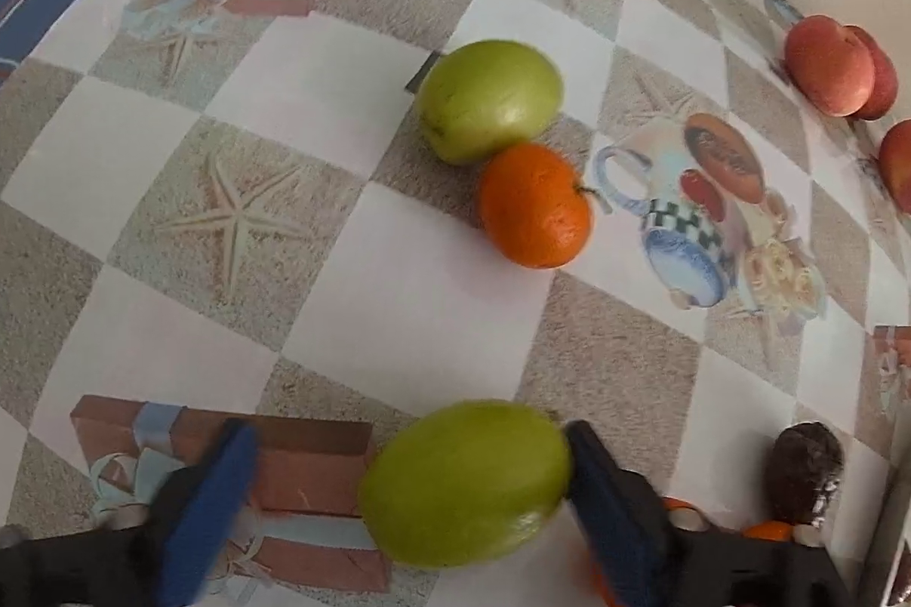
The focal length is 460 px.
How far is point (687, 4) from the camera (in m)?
0.20
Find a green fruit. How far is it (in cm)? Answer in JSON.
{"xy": [463, 494], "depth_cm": 8.8}
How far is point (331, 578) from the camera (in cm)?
10.9
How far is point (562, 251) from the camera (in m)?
0.12
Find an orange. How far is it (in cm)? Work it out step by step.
Location: (535, 205)
Endpoints: (505, 148), (559, 266)
Apparent size = √((559 − 505)² + (266 − 148)²) = 130 px
True size ≈ 3.5 cm
Depth = focal length × true size / apparent size = 460 × 3.5 / 130 = 12.4 cm
